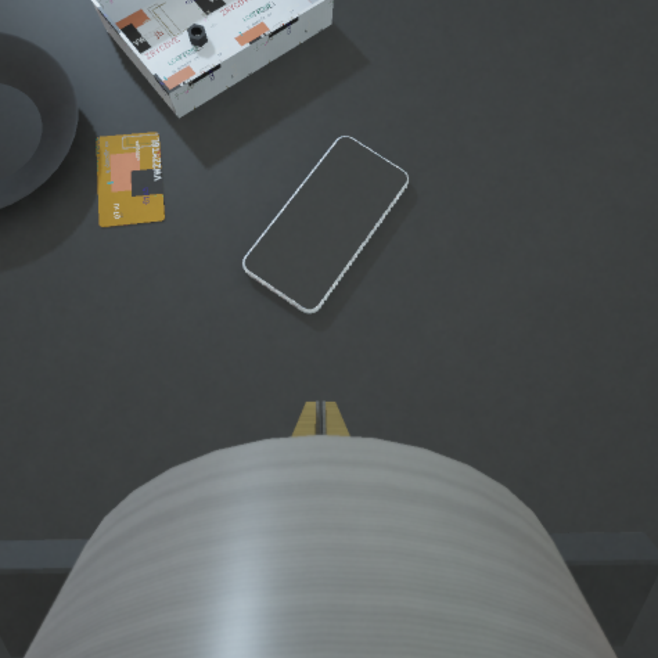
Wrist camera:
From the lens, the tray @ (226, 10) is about 42.0 cm away.
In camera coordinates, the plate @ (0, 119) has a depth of 38.1 cm.
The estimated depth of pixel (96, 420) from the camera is 33.7 cm.
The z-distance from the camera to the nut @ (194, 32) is 40.8 cm.
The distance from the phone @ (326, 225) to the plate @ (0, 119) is 29.8 cm.
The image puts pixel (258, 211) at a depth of 38.1 cm.
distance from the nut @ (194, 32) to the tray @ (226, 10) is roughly 4.1 cm
